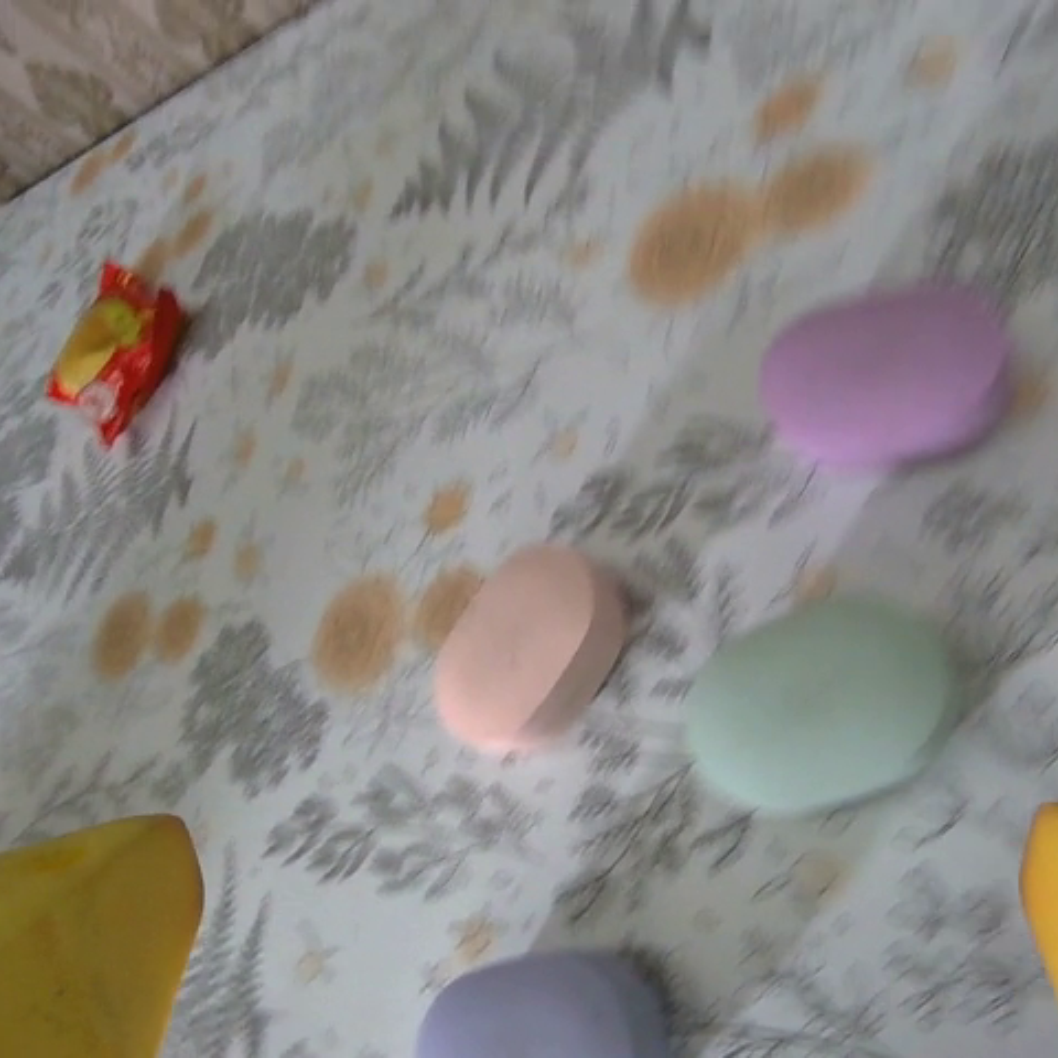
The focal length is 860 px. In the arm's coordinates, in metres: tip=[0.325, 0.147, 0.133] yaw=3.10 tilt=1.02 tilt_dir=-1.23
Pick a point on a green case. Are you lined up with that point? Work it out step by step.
Green case: at (821, 704)
Going straight down, the gripper lands at: (895, 904)
Error right in the image ≈ -0.003 m
Error up in the image ≈ 0.038 m
Image right, in the arm's axes = (cos(yaw), sin(yaw)) = (cos(3.10), sin(3.10)) = (-0.999, 0.042)
Image up, in the arm's axes = (-sin(yaw), cos(yaw)) = (-0.042, -0.999)
Move = error right · image right + error up · image up = -0.003 · (-0.999, 0.042) + 0.038 · (-0.042, -0.999) = (0.001, -0.038) m
Target = tip + move = (0.325, 0.147) + (0.001, -0.038) = (0.326, 0.109) m
Length of the move = √(0.001² + (-0.038)²) = 0.038 m
Lined up (within 0.02 m)? 0.038 ≥ 0.02, so no
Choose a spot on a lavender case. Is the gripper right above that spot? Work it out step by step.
Lavender case: at (545, 1010)
Going straight down, the gripper lands at: (895, 904)
Error right in the image ≈ -0.073 m
Error up in the image ≈ -0.019 m
Image right, in the arm's axes = (cos(yaw), sin(yaw)) = (cos(3.10), sin(3.10)) = (-0.999, 0.042)
Image up, in the arm's axes = (-sin(yaw), cos(yaw)) = (-0.042, -0.999)
Move = error right · image right + error up · image up = -0.073 · (-0.999, 0.042) + (-0.019) · (-0.042, -0.999) = (0.074, 0.016) m
Target = tip + move = (0.325, 0.147) + (0.074, 0.016) = (0.399, 0.163) m
Length of the move = √(0.074² + 0.016²) = 0.076 m
Lined up (within 0.02 m)? 0.076 ≥ 0.02, so no
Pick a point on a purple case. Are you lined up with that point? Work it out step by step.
Purple case: at (887, 373)
Going straight down, the gripper lands at: (895, 904)
Error right in the image ≈ 0.025 m
Error up in the image ≈ 0.112 m
Image right, in the arm's axes = (cos(yaw), sin(yaw)) = (cos(3.10), sin(3.10)) = (-0.999, 0.042)
Image up, in the arm's axes = (-sin(yaw), cos(yaw)) = (-0.042, -0.999)
Move = error right · image right + error up · image up = 0.025 · (-0.999, 0.042) + 0.112 · (-0.042, -0.999) = (-0.030, -0.111) m
Target = tip + move = (0.325, 0.147) + (-0.030, -0.111) = (0.295, 0.036) m
Length of the move = √((-0.030)² + (-0.111)²) = 0.115 m
Lined up (within 0.02 m)? 0.115 ≥ 0.02, so no
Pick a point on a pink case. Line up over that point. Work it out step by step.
Pink case: at (527, 646)
Going straight down, the gripper lands at: (895, 904)
Error right in the image ≈ -0.077 m
Error up in the image ≈ 0.065 m
Image right, in the arm's axes = (cos(yaw), sin(yaw)) = (cos(3.10), sin(3.10)) = (-0.999, 0.042)
Image up, in the arm's axes = (-sin(yaw), cos(yaw)) = (-0.042, -0.999)
Move = error right · image right + error up · image up = -0.077 · (-0.999, 0.042) + 0.065 · (-0.042, -0.999) = (0.074, -0.068) m
Target = tip + move = (0.325, 0.147) + (0.074, -0.068) = (0.399, 0.079) m
Length of the move = √(0.074² + (-0.068)²) = 0.100 m
Lined up already (within 0.02 m)? 0.100 ≥ 0.02, so no
